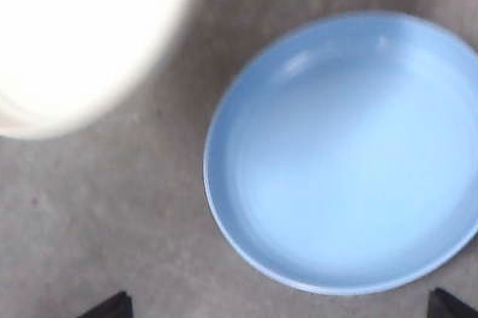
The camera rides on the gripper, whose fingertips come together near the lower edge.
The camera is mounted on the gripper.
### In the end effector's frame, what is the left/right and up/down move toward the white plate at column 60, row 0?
Left: 4.7 inches / up: 2.2 inches

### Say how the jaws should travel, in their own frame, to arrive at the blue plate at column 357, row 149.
Right: 2.1 inches / down: 1.8 inches / forward: 9.9 inches

